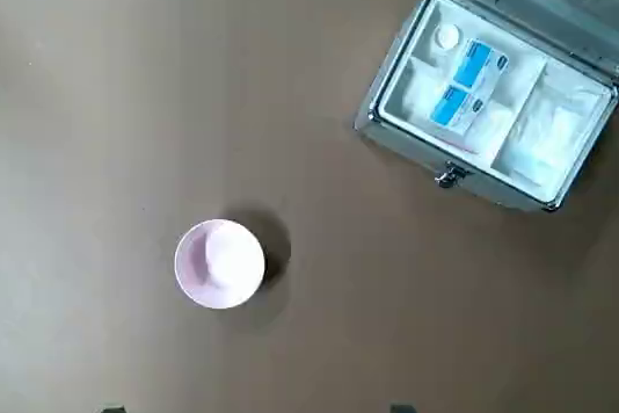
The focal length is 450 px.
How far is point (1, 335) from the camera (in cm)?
64.9
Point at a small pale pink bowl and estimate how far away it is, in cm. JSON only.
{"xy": [225, 285], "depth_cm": 64.3}
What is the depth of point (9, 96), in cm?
60.3
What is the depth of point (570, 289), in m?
0.653
